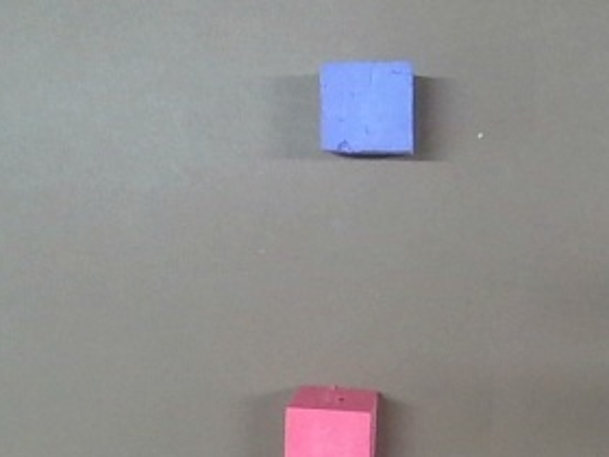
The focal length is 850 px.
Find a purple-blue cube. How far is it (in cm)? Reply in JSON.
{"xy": [368, 96], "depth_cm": 56.6}
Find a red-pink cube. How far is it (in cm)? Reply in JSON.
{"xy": [329, 423], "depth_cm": 58.8}
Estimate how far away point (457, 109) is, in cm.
62.1
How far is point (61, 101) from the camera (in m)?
0.627
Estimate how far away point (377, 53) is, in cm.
61.8
